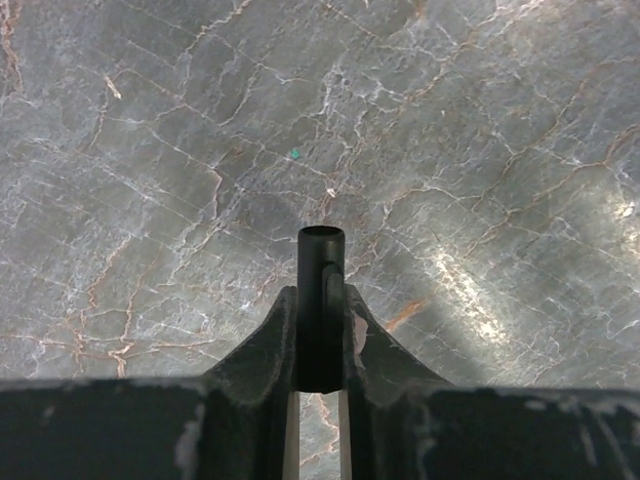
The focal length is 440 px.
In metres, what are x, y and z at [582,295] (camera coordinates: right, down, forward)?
(0.108, 0.023, 0.181)

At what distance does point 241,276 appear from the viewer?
17.0 centimetres

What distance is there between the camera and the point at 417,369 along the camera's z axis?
0.265ft

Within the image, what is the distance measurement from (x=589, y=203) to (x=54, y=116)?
0.176 meters

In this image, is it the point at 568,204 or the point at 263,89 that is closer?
the point at 263,89

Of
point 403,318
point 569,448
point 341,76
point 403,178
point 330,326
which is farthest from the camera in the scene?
point 403,318

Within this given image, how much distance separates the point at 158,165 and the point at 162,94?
0.077 feet

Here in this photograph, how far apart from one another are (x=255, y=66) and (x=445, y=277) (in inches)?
4.10

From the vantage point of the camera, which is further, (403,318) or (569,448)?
(403,318)

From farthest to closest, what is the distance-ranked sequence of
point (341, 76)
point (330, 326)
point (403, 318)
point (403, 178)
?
1. point (403, 318)
2. point (403, 178)
3. point (341, 76)
4. point (330, 326)

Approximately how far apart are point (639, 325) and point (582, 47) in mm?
134

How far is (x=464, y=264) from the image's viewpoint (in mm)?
169

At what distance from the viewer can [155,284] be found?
0.171m

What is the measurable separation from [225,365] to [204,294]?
0.310ft

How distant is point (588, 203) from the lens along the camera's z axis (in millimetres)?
154

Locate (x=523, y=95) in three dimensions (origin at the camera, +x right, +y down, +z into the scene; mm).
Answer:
(61, -43, 131)

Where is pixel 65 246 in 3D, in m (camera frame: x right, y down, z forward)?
(-0.091, 0.002, 0.159)

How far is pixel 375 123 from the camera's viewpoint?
0.443 feet

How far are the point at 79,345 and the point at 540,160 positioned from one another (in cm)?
19.5

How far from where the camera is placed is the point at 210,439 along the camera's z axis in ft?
0.145

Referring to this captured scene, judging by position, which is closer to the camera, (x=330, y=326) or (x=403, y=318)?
(x=330, y=326)

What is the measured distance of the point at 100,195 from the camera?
14.8 cm

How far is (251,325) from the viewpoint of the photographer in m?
0.187
